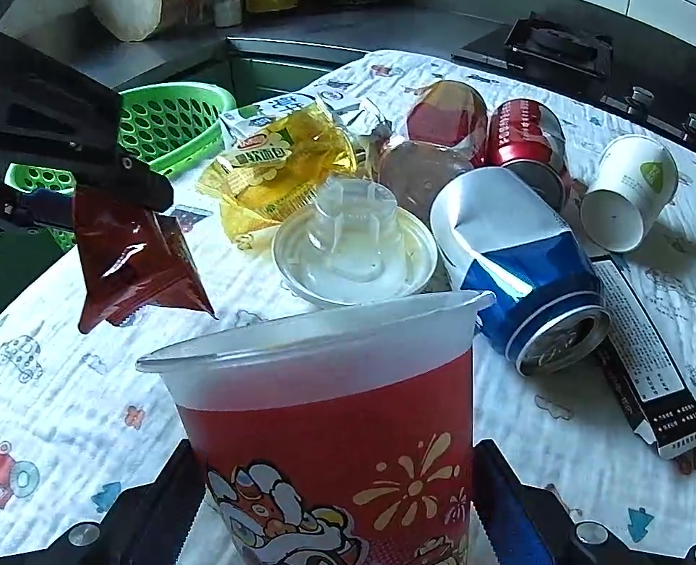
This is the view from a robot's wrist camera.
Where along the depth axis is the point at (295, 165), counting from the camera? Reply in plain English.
The point at (295, 165) lies at roughly 260 millimetres from the camera.
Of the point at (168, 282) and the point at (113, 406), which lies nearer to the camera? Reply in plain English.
Of the point at (168, 282) and the point at (113, 406), the lower depth value goes to the point at (168, 282).
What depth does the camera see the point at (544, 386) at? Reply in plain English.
The point at (544, 386) sits 210 millimetres from the camera.
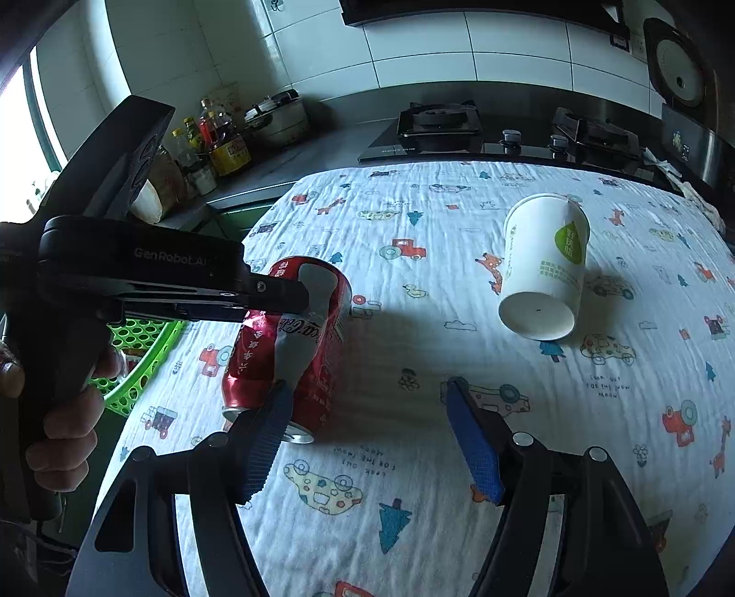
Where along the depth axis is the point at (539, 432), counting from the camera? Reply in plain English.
The point at (539, 432) lies at roughly 129 millimetres from the camera.
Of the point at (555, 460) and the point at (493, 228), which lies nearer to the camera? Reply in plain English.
Of the point at (555, 460) and the point at (493, 228), the lower depth value goes to the point at (555, 460).
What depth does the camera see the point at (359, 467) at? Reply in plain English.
The point at (359, 467) sits 144 millimetres from the camera.
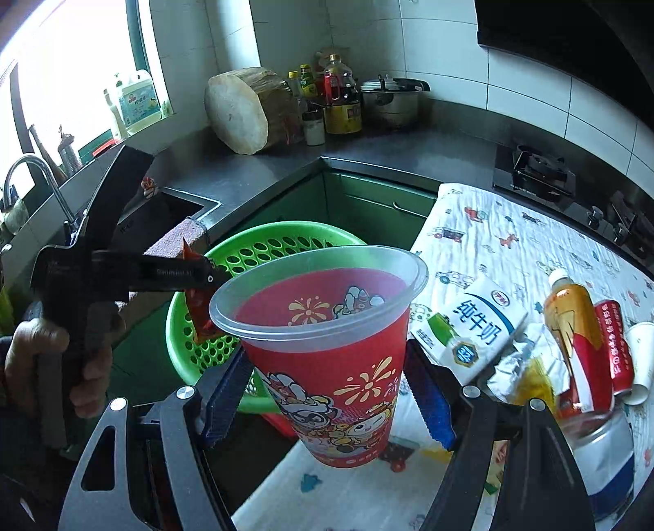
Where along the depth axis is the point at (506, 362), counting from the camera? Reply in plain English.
The point at (506, 362) lies at roughly 150 millimetres from the camera.
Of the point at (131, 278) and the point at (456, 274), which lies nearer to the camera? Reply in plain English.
Of the point at (131, 278) and the point at (456, 274), the lower depth value goes to the point at (131, 278).
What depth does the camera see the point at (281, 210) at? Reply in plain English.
The point at (281, 210) sits 584 millimetres from the camera.
